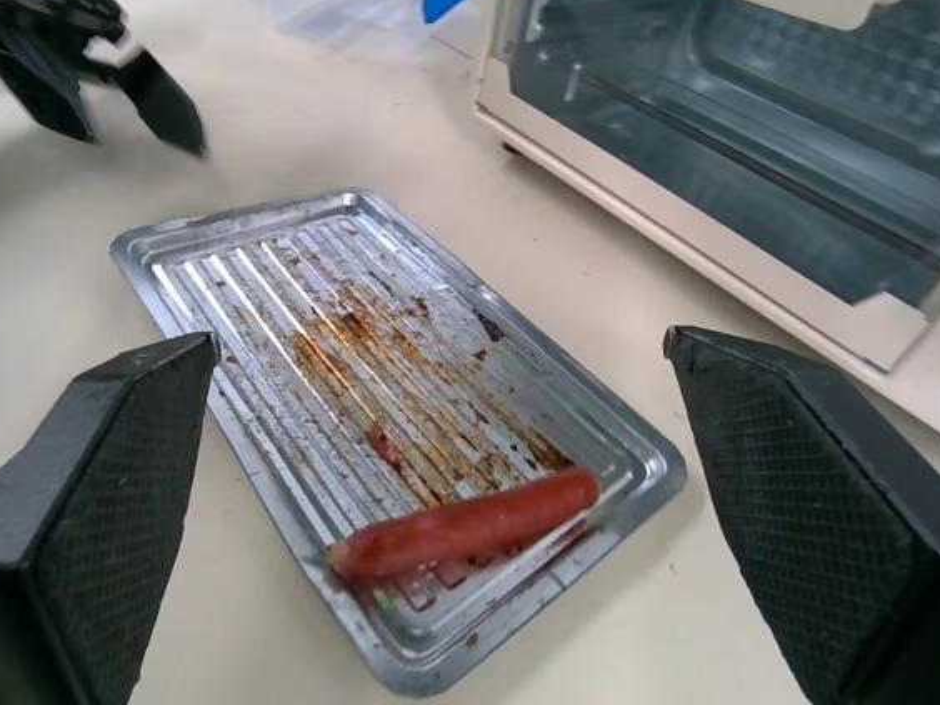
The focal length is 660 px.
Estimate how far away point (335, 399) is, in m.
0.28
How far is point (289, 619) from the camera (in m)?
0.21
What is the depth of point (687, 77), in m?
0.37
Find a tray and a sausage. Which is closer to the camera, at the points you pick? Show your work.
Tray: at (350, 325), depth ≈ 31.1 cm
Sausage: at (495, 522), depth ≈ 21.1 cm
Depths: 21.1 < 31.1
Answer: sausage
